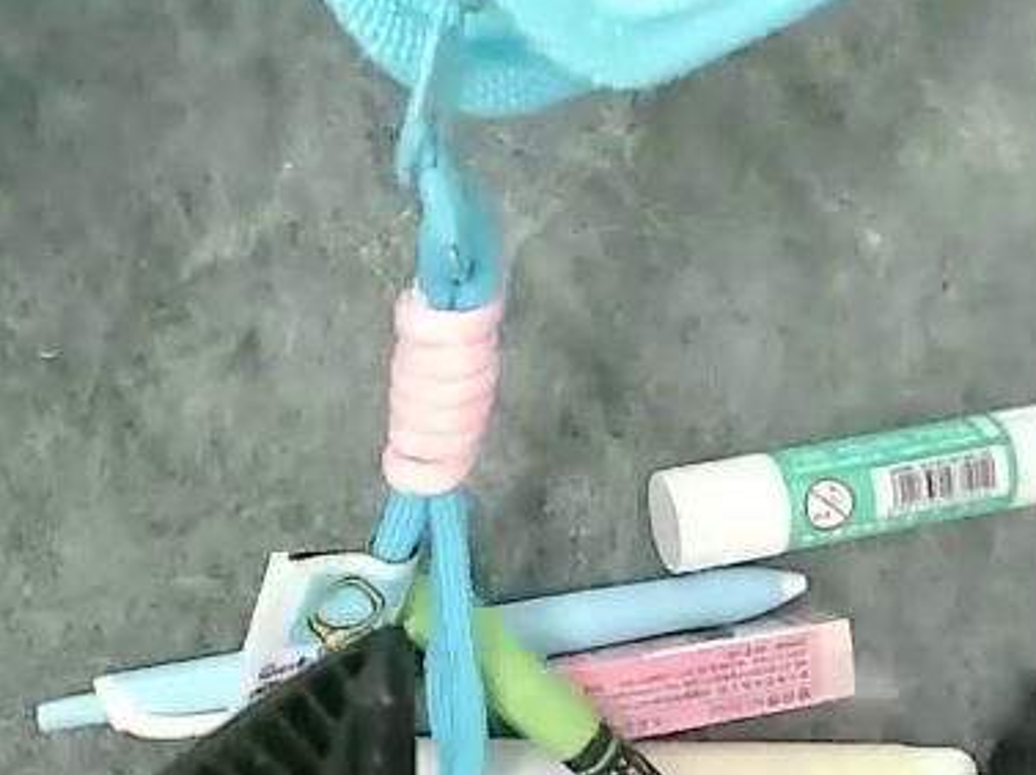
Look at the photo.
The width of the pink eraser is 0.017 m.
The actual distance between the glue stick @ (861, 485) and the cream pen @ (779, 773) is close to 0.058 m.
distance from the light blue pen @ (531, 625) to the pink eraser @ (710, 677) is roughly 0.035 m
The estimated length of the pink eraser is 0.053 m.
